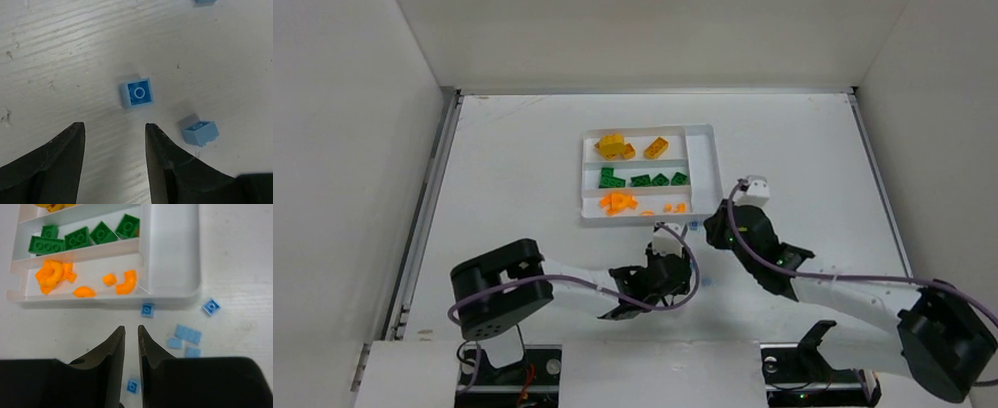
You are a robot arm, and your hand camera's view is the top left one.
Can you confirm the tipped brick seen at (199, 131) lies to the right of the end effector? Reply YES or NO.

YES

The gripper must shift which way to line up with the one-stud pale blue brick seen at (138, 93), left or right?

Right!

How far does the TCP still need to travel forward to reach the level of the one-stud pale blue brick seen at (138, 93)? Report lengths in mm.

I'd say 25 mm.

